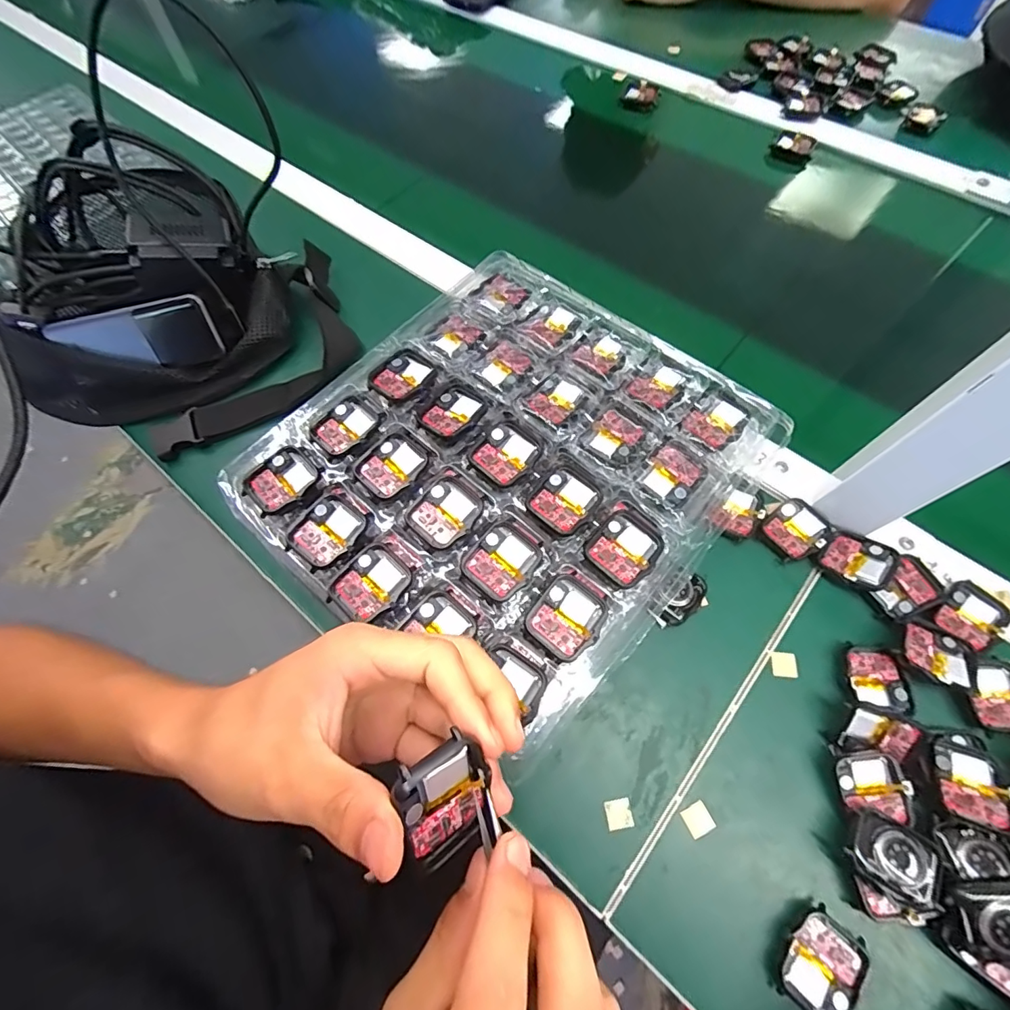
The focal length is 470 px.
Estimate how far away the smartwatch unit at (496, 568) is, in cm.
28.4
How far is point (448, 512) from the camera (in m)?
0.294
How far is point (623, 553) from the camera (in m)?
0.285
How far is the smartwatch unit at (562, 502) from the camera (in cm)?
29.8
